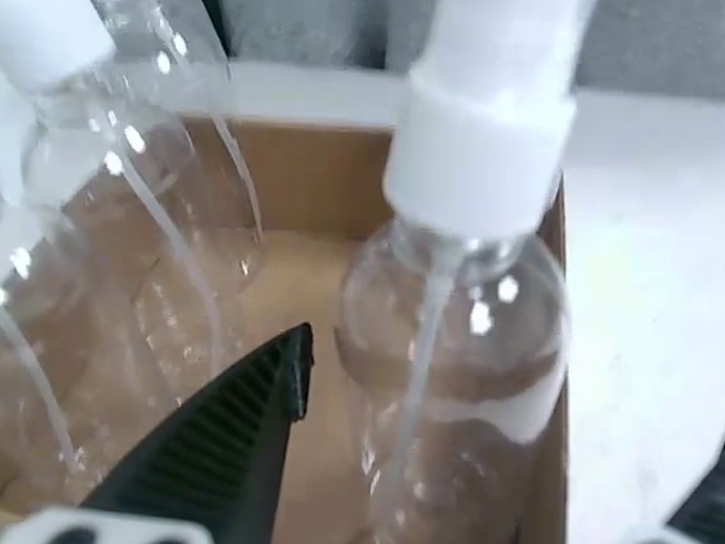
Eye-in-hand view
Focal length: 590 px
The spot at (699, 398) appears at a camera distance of 195 millimeters.
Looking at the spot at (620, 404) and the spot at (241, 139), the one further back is the spot at (241, 139).
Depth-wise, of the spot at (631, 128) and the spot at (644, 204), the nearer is the spot at (644, 204).
